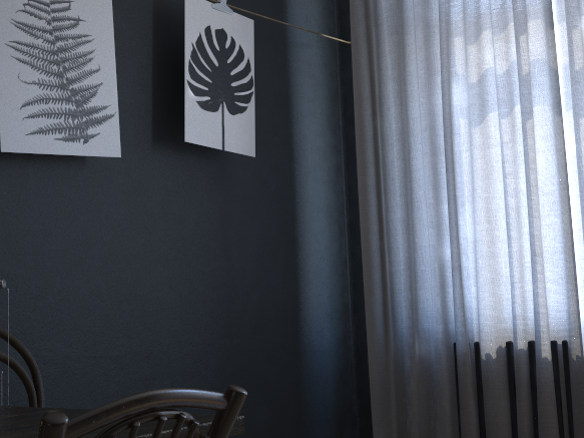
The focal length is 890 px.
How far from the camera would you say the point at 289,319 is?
3785 mm

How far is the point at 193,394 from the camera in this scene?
112 cm

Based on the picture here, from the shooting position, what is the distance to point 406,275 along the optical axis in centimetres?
379

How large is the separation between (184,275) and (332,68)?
4.75ft

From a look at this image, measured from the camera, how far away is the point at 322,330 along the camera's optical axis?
3.97 meters

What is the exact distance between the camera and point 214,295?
11.2 ft

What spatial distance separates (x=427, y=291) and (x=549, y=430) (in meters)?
0.76

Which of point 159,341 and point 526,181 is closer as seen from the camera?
point 159,341

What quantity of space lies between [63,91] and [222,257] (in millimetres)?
979

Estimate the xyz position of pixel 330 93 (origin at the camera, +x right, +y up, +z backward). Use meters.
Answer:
(0.18, 0.60, -4.20)

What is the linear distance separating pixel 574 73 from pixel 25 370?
2230 mm

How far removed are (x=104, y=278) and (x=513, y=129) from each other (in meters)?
1.72

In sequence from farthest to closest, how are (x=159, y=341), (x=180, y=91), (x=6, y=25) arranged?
(x=180, y=91) > (x=159, y=341) > (x=6, y=25)

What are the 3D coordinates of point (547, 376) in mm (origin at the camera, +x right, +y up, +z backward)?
(974, -599, -3378)

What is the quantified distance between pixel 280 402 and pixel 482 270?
3.24ft

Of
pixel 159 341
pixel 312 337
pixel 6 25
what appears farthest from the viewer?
pixel 312 337

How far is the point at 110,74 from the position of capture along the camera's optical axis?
2965mm

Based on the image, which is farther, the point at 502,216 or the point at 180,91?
the point at 502,216

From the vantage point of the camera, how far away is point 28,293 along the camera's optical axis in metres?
2.74

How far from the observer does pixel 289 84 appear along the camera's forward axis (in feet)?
12.9

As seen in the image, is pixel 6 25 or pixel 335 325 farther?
pixel 335 325

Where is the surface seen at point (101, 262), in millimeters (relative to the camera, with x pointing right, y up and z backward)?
(-635, -143, -2985)

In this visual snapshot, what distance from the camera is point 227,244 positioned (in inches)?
138
